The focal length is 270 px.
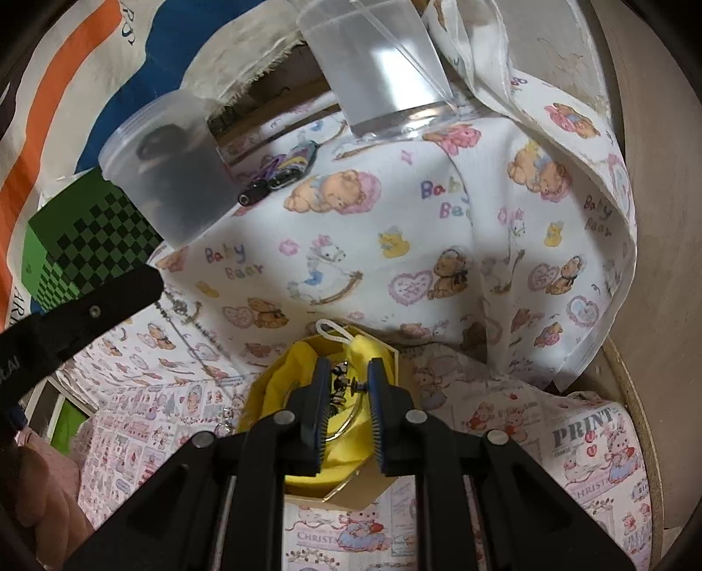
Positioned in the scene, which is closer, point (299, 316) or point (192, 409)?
point (299, 316)

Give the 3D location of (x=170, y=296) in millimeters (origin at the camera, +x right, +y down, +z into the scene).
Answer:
(-146, 0, 184)

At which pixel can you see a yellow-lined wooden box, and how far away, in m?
[351,488], 0.106 m

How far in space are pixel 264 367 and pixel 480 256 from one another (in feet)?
0.68

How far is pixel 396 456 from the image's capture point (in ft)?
0.22

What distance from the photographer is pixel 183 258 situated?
15.8cm

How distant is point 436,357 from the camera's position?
19.4 cm

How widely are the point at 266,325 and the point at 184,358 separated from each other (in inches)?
4.80

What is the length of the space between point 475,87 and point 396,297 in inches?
5.39

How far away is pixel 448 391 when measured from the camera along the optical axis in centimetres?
17.0

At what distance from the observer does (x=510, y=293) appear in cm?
13.6

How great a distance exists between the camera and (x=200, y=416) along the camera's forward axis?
0.24m

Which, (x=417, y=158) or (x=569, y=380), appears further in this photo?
(x=569, y=380)

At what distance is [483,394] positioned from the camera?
156 mm

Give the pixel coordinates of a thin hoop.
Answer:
[351, 417]

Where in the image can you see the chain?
(198, 327)

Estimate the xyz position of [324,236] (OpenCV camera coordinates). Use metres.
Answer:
(-0.013, -0.031, 0.138)

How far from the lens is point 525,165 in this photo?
101mm

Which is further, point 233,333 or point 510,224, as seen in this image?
point 233,333

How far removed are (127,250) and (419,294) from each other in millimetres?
287
